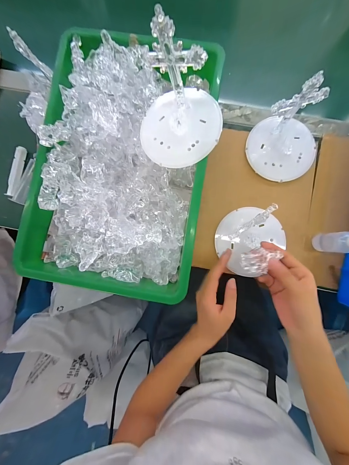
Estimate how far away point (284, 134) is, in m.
0.259
